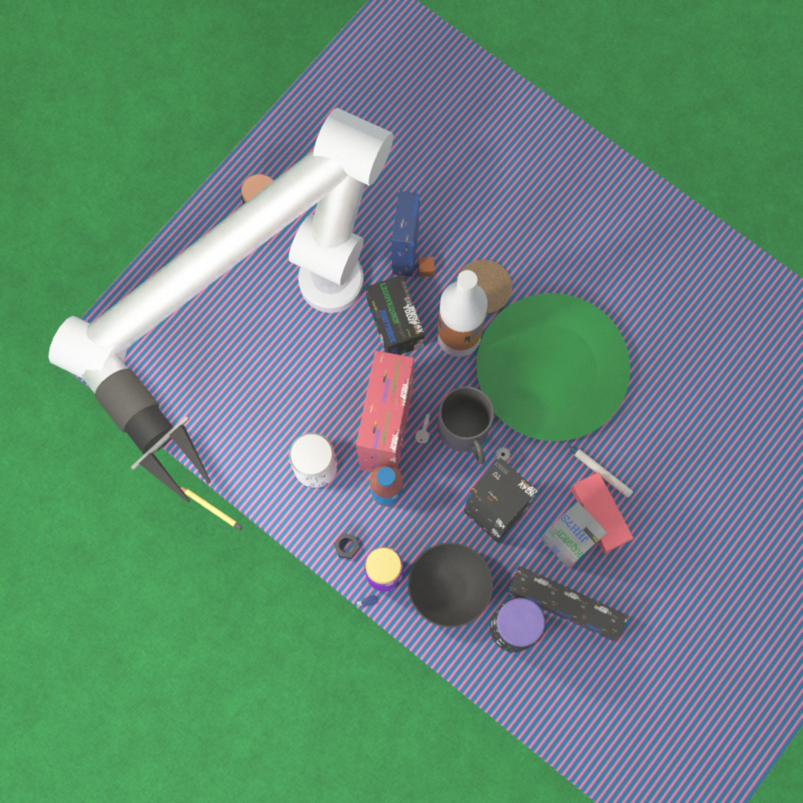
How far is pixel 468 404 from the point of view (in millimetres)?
2223

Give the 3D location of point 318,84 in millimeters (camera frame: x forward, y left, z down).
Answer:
(2371, 153, -585)

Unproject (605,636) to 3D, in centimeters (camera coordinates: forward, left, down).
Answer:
(211.5, -33.5, 38.7)

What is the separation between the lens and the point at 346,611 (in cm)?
304.5

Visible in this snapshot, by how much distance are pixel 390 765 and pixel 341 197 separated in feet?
4.94

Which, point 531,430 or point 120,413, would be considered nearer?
point 120,413

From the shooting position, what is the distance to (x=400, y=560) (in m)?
2.04

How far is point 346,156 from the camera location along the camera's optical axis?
76.30 inches

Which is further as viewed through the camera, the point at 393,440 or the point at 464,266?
the point at 464,266

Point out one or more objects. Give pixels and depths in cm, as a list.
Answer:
- box (385, 411): 200.8 cm
- plate (553, 367): 223.8 cm

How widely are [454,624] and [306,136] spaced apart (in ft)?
3.02

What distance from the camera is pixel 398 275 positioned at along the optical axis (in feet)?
7.49

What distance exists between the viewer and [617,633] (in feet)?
6.88

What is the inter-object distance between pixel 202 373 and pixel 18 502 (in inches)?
42.68

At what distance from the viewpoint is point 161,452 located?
10.290 feet

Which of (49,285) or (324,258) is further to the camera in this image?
(49,285)

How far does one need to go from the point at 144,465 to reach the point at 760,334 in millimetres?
1083

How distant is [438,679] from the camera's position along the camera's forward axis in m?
3.01
